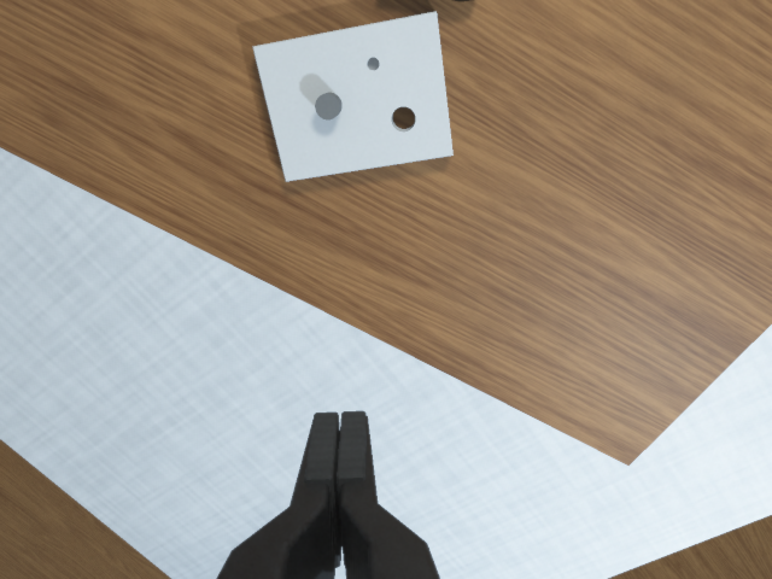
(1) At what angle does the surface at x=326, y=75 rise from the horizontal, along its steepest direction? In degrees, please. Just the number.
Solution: 0
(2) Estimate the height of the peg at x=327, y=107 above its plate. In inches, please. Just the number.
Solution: 0.3
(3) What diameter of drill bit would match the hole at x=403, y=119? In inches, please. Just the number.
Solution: 0.4
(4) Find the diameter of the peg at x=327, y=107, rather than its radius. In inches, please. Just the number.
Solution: 0.4
